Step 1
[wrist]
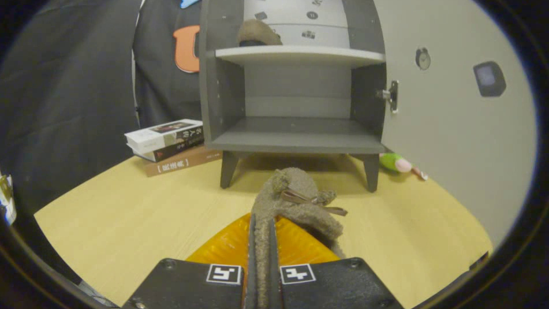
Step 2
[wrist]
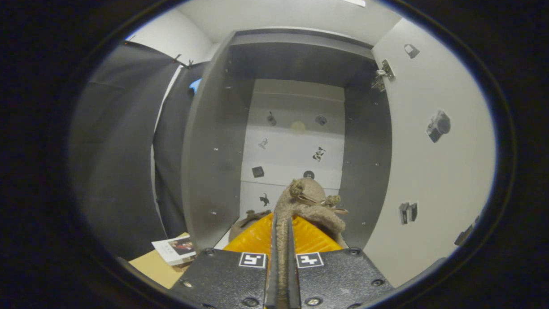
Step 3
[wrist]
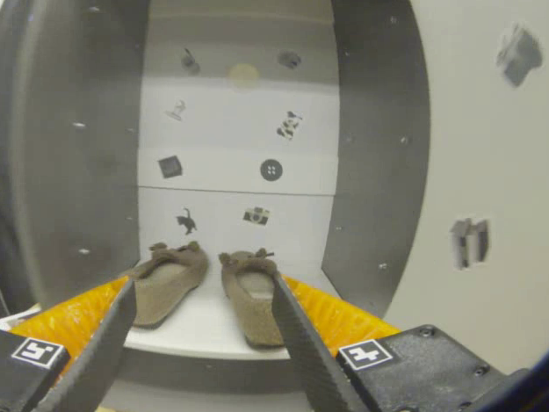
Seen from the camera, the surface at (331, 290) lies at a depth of 0.43 m.
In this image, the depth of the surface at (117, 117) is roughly 0.32 m.
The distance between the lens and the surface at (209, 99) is 0.42 m.
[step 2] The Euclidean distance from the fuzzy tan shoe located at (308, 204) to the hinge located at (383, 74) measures 0.33 m.
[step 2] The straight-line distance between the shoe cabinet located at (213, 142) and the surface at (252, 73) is 0.35 m.
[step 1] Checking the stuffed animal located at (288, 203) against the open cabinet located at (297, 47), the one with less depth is the stuffed animal.
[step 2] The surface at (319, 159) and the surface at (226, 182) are 0.29 m apart.
